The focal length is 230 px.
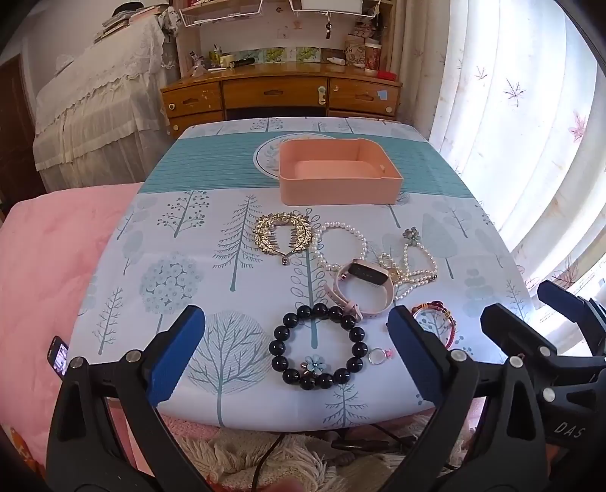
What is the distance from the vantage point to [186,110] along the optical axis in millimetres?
968

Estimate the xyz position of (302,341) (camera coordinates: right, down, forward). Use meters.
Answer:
(0.005, 0.100, 0.208)

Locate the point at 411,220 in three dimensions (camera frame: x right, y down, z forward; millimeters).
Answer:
(171, -26, 316)

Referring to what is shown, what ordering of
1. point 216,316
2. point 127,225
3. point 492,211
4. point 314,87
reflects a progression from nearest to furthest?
1. point 216,316
2. point 127,225
3. point 492,211
4. point 314,87

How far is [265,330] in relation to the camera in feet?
0.707

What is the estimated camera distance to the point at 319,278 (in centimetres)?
25.6

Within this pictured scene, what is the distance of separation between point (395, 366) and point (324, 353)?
73 millimetres

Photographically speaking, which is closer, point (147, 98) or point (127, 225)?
point (127, 225)

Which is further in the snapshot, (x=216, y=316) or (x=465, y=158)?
(x=465, y=158)

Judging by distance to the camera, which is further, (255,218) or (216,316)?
(255,218)

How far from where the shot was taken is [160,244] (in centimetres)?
28.9

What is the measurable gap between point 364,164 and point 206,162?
1.020ft

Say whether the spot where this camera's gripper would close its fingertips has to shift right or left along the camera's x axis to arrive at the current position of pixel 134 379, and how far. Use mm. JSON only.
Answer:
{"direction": "left", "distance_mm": 52}

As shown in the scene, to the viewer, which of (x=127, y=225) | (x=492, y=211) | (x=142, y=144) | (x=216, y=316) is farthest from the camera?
(x=142, y=144)

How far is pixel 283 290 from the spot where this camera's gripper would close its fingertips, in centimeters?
11.8

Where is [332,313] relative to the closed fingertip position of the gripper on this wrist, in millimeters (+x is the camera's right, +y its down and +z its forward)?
(35, 38, 86)

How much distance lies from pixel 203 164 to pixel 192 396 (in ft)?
1.322

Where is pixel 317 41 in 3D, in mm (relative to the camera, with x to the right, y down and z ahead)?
(133, -1261, 1096)

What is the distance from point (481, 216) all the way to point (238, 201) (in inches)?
16.80

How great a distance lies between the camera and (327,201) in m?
0.332

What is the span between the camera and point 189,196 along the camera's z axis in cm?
35.7

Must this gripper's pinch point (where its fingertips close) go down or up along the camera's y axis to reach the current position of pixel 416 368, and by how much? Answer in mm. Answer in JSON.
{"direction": "down", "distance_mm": 18}

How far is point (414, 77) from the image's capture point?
31.24 inches

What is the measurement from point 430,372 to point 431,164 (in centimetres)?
49.2

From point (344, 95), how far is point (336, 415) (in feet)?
3.688

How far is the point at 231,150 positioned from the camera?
0.458 metres

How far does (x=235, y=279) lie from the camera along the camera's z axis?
25.5 centimetres
